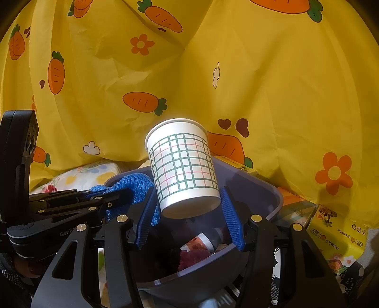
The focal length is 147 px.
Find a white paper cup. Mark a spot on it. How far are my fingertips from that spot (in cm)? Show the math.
Where the fingertips would meet: pixel (189, 195), depth ≈ 12.9 cm
White paper cup: pixel (182, 170), depth ≈ 10.7 cm
Forward = object depth − fingertip depth = 10.7 − 12.9 = -2.2 cm
Right of the fingertips ≈ -0.5 cm
Down from the fingertips ≈ -2.5 cm
Total distance = √(forward² + right² + down²) = √((-2.2)² + (-0.5)² + (-2.5)²) = 3.4 cm
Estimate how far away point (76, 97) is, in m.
0.37
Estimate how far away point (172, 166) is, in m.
0.11
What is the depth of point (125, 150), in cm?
51.9
